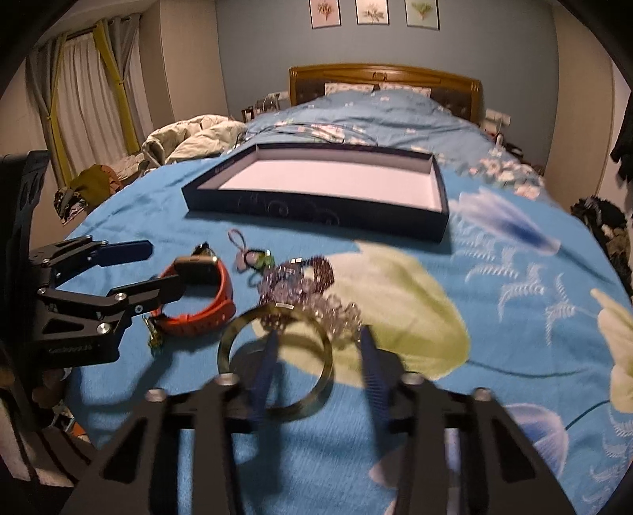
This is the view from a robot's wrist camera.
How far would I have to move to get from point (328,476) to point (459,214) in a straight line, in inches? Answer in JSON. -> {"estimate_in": 10.6}
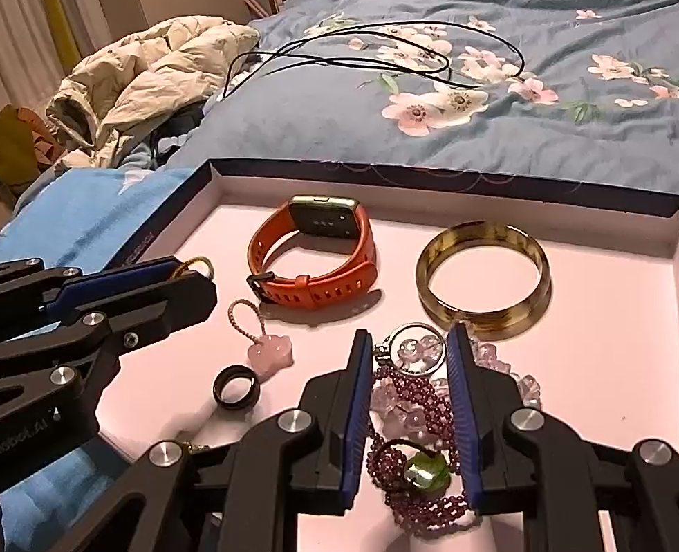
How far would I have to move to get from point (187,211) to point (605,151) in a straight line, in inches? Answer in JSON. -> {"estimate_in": 15.5}
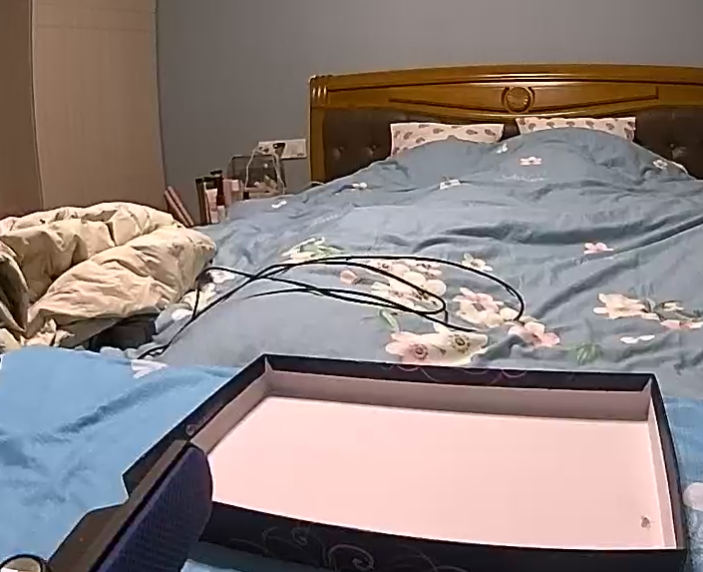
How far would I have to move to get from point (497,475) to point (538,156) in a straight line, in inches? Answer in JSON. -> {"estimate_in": 66.0}
